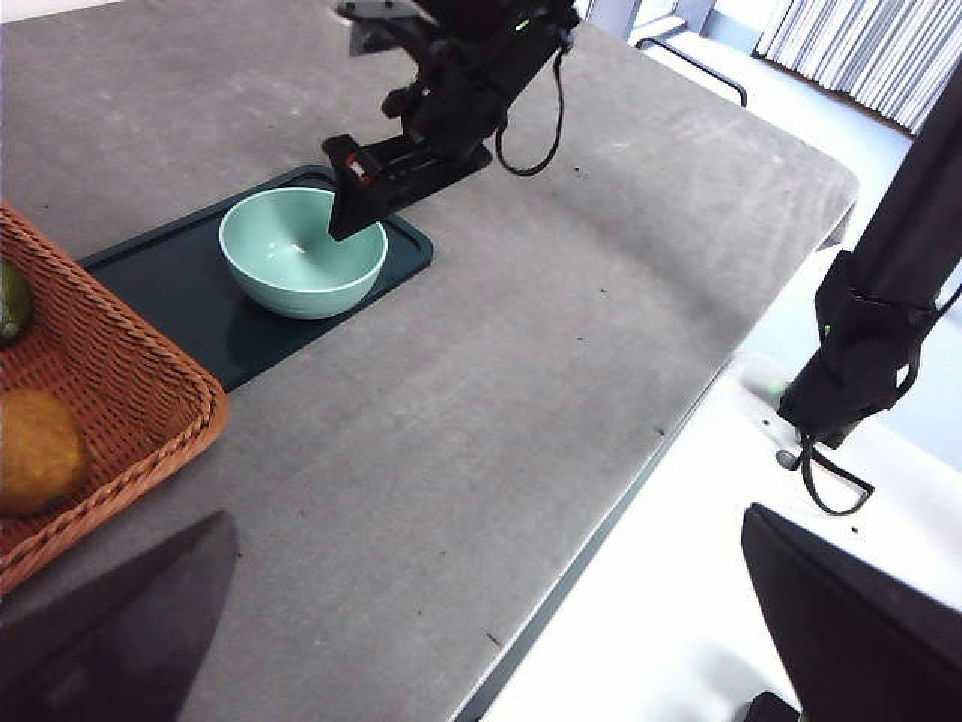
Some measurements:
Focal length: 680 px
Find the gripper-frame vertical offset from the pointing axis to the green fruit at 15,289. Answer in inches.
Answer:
Down by 1.4 inches.
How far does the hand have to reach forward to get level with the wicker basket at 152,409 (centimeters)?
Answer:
28.0 centimeters.
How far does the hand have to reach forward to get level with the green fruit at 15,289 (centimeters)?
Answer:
31.2 centimeters.
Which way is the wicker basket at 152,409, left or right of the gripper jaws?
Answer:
Left.
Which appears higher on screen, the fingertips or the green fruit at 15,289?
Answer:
The green fruit at 15,289.
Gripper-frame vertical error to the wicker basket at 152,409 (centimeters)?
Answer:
Down by 10.5 centimeters.
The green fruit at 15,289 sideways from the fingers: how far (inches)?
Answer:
Left by 11.8 inches.
